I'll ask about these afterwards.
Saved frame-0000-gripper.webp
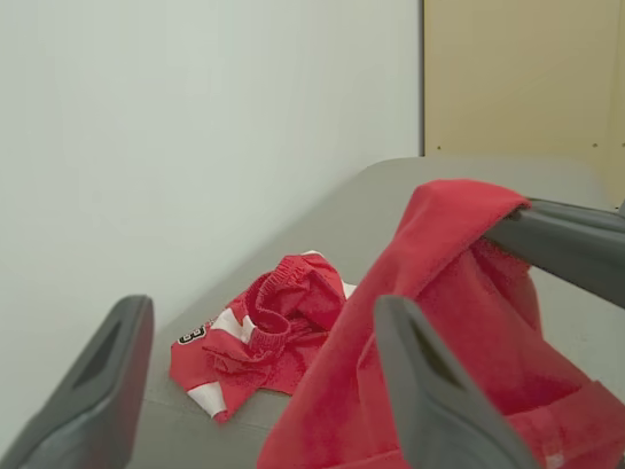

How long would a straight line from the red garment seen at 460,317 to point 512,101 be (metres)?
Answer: ~1.766m.
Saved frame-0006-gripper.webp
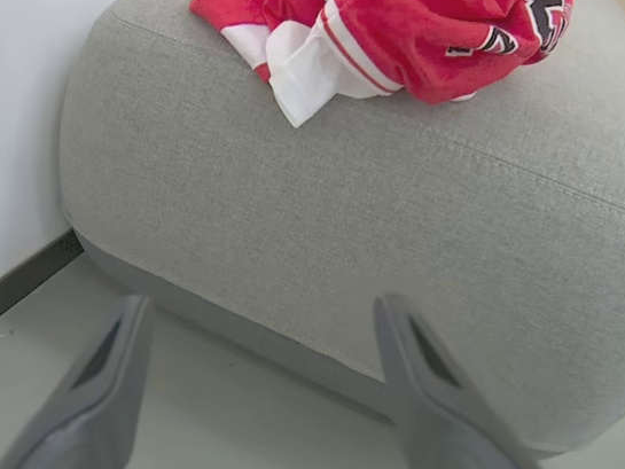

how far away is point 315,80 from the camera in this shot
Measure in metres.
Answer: ~0.377m.
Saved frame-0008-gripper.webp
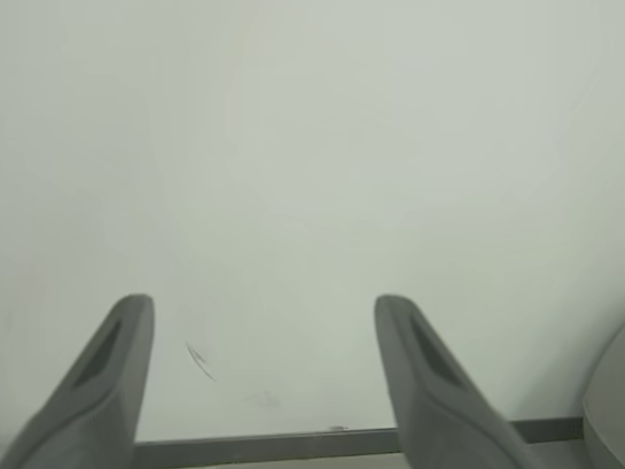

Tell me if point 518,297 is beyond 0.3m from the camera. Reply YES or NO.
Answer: YES.
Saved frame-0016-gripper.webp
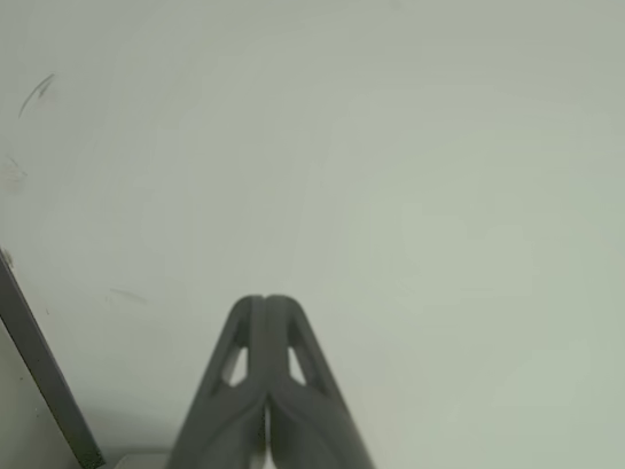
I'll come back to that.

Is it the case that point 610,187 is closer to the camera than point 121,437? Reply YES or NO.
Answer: YES.
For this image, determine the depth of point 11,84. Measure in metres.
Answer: ~0.536m.
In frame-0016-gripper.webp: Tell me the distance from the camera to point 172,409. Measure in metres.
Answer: ~0.769m.
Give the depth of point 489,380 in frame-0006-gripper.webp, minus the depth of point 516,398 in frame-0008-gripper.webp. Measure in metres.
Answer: -0.339m.
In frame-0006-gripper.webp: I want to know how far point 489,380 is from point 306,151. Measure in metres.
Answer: ~0.228m.
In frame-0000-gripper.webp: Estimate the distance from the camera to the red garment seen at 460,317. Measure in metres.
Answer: ~0.188m.
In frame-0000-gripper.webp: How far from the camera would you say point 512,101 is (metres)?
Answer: ~1.800m.
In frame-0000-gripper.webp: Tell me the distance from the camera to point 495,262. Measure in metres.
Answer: ~0.195m.
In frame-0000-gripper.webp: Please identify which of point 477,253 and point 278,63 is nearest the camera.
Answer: Point 477,253.
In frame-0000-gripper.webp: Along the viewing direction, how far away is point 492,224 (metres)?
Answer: ~0.193m.
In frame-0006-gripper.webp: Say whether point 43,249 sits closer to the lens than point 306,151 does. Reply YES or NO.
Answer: NO.
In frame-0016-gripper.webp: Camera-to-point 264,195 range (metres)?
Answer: ~0.594m.
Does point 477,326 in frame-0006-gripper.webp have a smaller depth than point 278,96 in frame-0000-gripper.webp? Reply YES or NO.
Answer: YES.
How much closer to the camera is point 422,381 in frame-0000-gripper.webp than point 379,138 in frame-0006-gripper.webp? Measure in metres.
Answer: 0.320m.
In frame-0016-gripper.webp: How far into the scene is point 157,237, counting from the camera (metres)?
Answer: ~0.627m.
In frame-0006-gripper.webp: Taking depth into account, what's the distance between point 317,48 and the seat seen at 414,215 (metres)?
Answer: ~0.135m.
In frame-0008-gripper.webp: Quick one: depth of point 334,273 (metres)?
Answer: ~0.630m.
